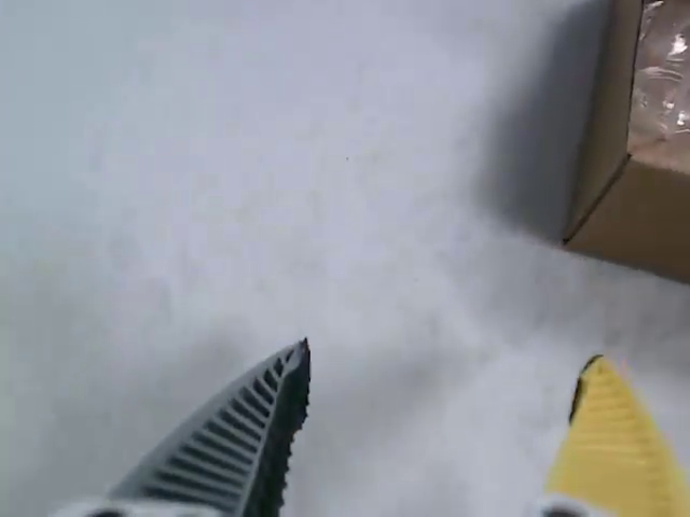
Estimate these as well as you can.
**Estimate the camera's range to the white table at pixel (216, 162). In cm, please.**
20.8 cm

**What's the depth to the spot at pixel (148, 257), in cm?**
18.9 cm

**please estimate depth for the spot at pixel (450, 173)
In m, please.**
0.201 m

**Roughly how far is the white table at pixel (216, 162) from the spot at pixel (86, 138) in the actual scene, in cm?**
6.1 cm

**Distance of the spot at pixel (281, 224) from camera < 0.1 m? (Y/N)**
N

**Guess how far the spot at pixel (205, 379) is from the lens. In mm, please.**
168 mm

